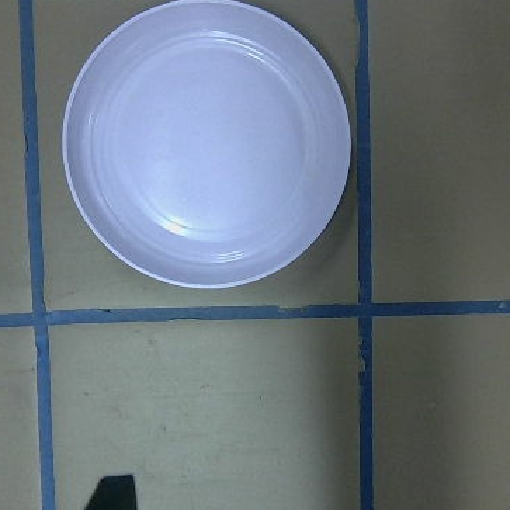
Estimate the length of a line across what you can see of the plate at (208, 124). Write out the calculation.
Physical size: about 20.1 cm
Opposite edges: (63, 143), (350, 143)
Size in pixels = 350 - 63 = 287 px
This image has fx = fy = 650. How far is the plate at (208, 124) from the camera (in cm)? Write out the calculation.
Distance = focal length * physical size / size in pixels = 650 * 20.1 / 287 = 45.5 cm
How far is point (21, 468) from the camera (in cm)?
49.5
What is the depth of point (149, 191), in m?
0.475
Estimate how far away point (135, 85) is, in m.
0.468
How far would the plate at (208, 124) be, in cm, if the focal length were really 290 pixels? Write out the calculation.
Distance = focal length * physical size / size in pixels = 290 * 20.1 / 287 = 20.3 cm
